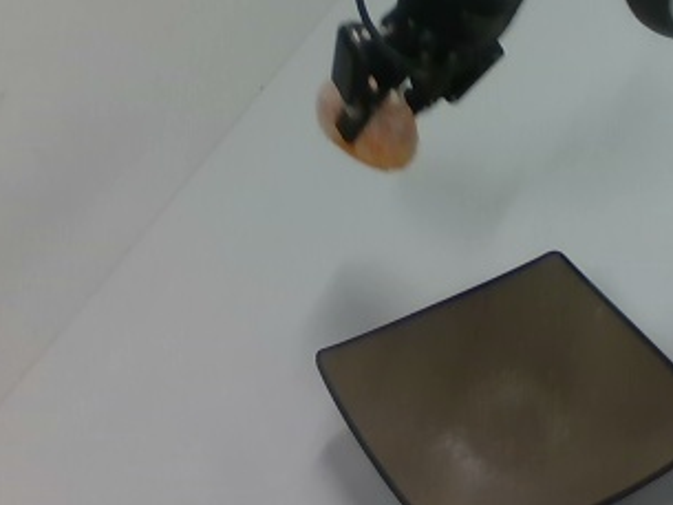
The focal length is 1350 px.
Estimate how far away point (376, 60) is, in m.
0.943
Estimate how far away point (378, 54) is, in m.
0.946
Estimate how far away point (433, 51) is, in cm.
93.3
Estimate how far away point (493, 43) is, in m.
0.971
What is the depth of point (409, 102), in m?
0.991
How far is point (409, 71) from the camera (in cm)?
92.8
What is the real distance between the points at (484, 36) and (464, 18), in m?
0.026
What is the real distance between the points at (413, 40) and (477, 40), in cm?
4.5
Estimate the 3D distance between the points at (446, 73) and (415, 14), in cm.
7.5
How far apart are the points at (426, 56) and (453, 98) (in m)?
0.076
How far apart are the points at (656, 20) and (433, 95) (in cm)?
22.9
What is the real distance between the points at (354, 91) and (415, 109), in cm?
7.4
